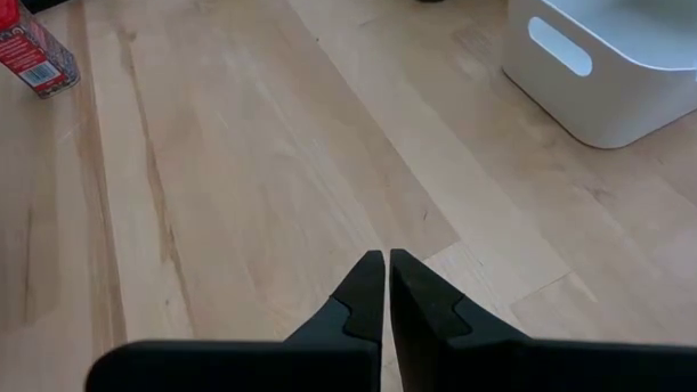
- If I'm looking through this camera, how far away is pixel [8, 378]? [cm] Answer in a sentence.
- From the viewpoint of this photo, pixel [8, 378] is 25.1 centimeters away.
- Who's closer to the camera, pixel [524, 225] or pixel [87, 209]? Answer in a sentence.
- Comparing pixel [524, 225] with pixel [87, 209], the nearer to the camera is pixel [524, 225].
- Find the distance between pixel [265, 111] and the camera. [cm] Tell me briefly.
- The camera is separated from pixel [265, 111] by 34.3 centimeters.
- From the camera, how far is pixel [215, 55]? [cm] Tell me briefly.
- Pixel [215, 55] is at a depth of 39.7 centimeters.
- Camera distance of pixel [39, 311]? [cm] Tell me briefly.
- The image puts pixel [39, 311] at a depth of 27.4 centimeters.
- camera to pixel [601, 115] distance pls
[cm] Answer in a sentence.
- In this image, the depth of pixel [601, 115] is roughly 24.3 centimeters.
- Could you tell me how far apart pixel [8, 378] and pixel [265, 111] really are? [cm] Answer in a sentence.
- In the real scene, pixel [8, 378] and pixel [265, 111] are separated by 27.3 centimeters, point to point.
